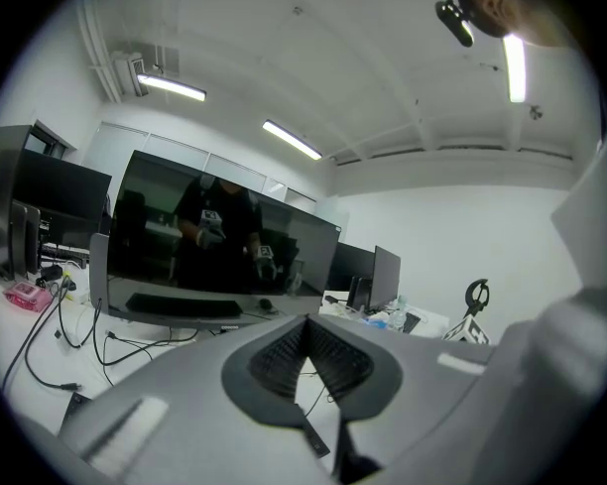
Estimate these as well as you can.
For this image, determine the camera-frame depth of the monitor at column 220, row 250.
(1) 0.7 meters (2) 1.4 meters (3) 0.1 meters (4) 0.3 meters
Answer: (4)
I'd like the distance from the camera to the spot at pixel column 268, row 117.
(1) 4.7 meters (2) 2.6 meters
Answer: (2)
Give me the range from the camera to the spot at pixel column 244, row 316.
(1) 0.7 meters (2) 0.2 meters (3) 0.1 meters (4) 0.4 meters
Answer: (4)
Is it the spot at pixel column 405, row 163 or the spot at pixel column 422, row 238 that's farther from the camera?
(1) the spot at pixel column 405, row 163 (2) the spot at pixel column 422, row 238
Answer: (1)
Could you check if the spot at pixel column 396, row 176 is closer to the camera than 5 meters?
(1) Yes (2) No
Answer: (1)
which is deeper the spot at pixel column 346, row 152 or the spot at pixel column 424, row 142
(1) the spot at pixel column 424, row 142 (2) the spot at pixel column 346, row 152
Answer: (2)
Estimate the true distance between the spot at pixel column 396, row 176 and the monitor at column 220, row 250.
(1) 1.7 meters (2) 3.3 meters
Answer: (2)
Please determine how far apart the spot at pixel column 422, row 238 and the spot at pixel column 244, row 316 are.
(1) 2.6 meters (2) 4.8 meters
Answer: (1)
